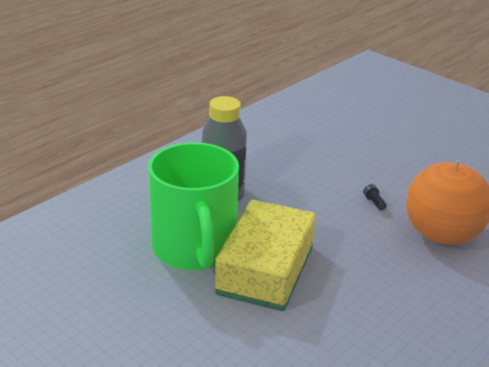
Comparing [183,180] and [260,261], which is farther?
[183,180]

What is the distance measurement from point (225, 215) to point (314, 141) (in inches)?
10.00

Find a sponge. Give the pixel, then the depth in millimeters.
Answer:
(265, 254), 678 millimeters

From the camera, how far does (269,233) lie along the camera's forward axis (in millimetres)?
704

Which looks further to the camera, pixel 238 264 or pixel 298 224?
pixel 298 224

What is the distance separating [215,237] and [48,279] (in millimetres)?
153

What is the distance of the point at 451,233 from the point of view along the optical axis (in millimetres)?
730

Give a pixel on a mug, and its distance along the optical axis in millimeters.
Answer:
(192, 205), 683 millimeters

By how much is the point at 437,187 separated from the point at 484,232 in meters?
0.095

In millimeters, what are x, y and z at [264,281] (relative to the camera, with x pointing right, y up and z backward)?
(17, -83, -667)

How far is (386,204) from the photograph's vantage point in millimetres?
803

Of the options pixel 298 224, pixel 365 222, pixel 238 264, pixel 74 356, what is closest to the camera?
pixel 74 356

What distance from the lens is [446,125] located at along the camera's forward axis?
38.21 inches

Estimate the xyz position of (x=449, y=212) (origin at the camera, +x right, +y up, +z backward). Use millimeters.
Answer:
(187, -27, -721)

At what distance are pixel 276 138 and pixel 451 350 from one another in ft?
1.196

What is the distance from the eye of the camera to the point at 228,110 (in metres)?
0.761

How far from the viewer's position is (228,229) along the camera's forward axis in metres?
0.717

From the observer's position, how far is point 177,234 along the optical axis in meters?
0.702

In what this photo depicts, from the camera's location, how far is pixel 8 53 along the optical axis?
3347 millimetres
